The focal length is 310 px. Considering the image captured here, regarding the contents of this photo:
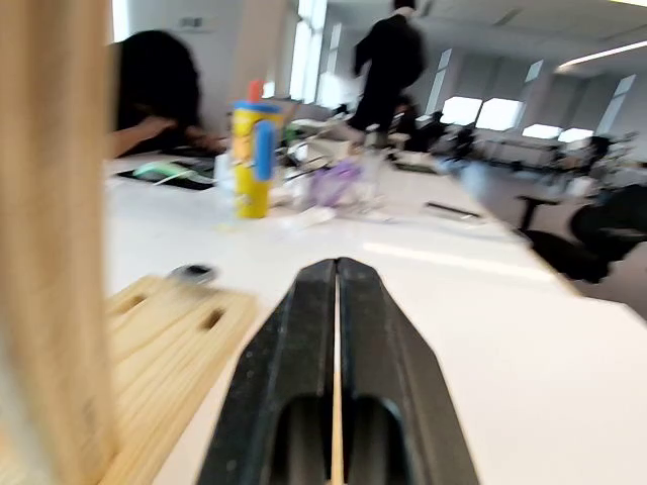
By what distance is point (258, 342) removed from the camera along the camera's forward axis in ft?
0.206

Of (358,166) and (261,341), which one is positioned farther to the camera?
(358,166)

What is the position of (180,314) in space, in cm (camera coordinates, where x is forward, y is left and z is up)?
(28.8, 13.8, -5.3)

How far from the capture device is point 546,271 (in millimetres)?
572

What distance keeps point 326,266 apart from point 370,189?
0.680 metres

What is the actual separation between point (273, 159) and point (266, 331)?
577 millimetres

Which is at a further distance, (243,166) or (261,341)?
(243,166)

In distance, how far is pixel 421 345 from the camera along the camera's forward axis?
0.204 ft

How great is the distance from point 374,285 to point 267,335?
1.09 inches

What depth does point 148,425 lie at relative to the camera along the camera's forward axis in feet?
0.631

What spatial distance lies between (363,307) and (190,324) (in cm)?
25.4

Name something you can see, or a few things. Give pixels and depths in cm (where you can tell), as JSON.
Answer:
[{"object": "board", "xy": [173, 333], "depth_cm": 26.7}, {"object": "leg", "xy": [51, 254]}]

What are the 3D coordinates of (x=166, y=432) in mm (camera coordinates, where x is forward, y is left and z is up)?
(191, 100, -109)

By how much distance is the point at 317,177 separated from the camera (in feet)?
2.410

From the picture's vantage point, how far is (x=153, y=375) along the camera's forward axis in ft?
0.746

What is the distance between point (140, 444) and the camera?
182 mm

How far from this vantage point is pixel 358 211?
759 mm
